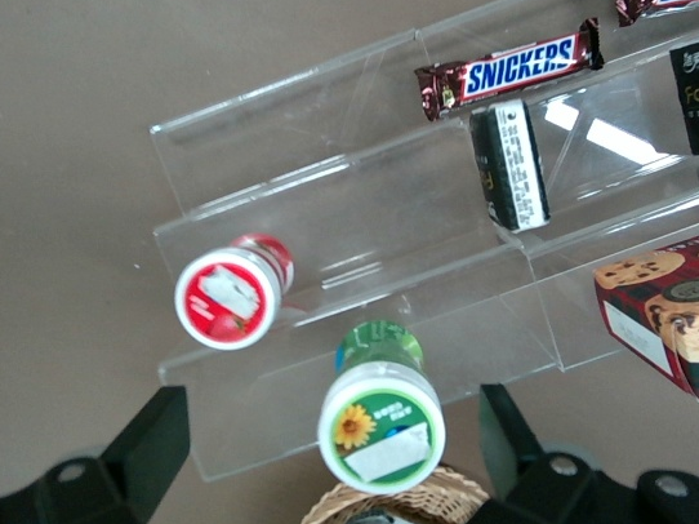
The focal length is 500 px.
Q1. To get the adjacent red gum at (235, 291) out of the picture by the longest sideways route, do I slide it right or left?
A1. right

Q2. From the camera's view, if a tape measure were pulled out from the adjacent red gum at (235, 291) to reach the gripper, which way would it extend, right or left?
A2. right

